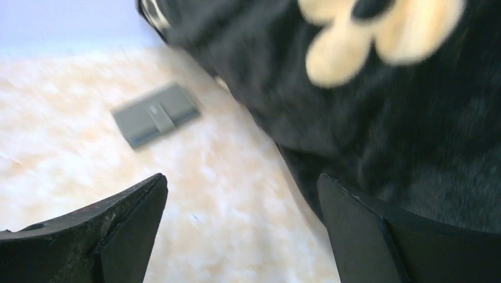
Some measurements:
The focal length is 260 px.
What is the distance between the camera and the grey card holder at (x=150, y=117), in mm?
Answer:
349 mm
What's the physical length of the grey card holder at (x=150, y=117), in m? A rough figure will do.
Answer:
0.10 m
